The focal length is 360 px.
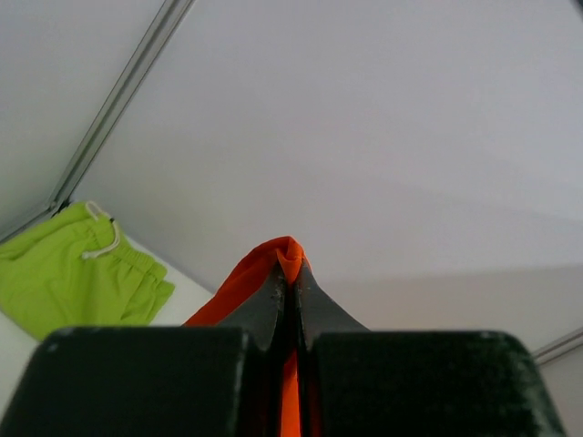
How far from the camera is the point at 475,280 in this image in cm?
84.8

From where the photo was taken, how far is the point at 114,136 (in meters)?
0.736

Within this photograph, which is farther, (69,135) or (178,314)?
(178,314)

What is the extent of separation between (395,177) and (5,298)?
28.50 inches

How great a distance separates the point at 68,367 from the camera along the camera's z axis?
3.2 cm

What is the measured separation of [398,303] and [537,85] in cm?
55.8

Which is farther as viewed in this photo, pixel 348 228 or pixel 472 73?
pixel 348 228

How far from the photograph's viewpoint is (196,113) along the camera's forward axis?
2.302 feet

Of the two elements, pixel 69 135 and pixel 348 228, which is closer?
pixel 69 135

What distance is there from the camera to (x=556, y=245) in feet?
2.565

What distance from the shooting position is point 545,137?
2.191ft

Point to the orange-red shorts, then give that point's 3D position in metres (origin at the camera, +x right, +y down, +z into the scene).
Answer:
[290,259], at (-0.001, 0.016, 0.134)

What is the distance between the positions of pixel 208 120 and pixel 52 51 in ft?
0.993

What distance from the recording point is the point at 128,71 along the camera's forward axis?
0.655 meters

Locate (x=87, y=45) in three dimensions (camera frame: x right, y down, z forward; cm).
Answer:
(-28.3, -23.8, 48.5)

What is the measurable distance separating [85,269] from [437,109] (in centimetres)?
73.3

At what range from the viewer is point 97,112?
2.249 feet

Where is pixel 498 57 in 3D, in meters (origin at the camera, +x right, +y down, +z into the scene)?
(0.358, -0.278, 0.608)
